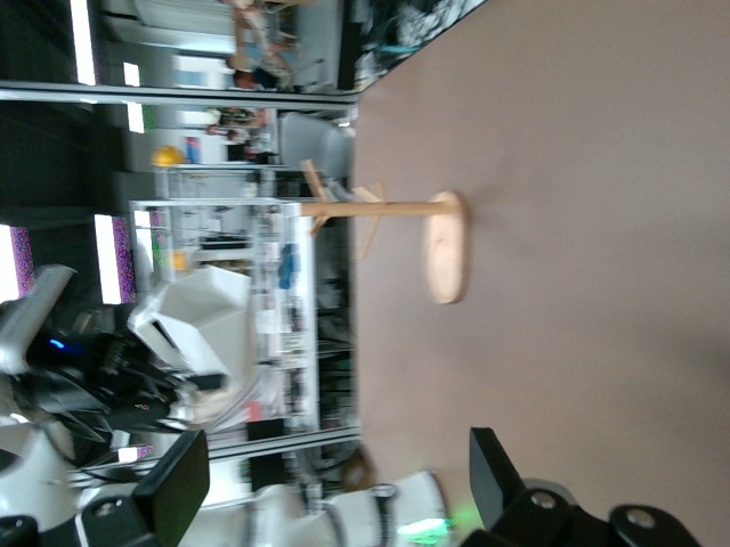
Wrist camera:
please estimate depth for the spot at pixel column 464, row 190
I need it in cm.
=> 80.3 cm
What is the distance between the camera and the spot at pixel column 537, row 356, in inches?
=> 25.1 in
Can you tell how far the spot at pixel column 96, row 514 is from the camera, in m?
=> 0.102 m
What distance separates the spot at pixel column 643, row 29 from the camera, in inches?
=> 17.3 in
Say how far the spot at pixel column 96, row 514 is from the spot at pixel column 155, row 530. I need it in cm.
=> 1.8 cm
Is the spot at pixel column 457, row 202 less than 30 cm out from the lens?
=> No
